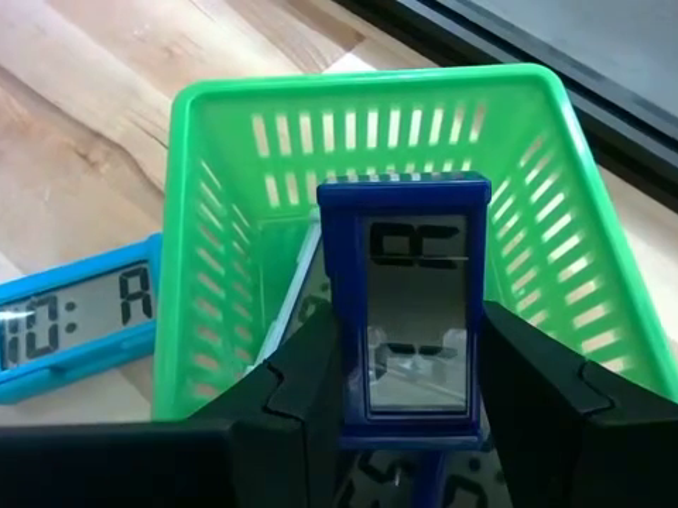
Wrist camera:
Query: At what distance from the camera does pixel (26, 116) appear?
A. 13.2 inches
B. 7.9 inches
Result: B. 7.9 inches
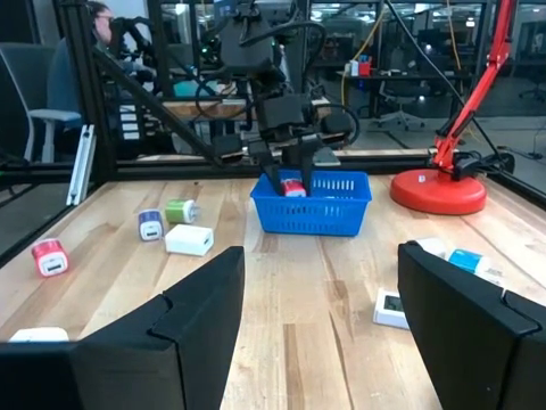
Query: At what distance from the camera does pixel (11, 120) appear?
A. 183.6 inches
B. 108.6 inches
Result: B. 108.6 inches
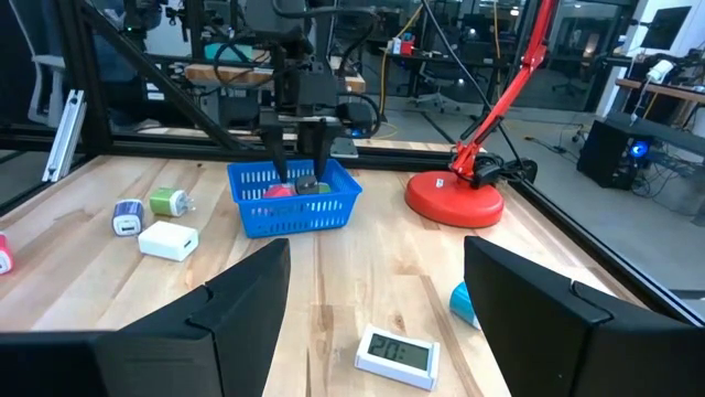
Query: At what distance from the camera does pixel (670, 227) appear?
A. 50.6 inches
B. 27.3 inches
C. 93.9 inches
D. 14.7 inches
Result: C. 93.9 inches
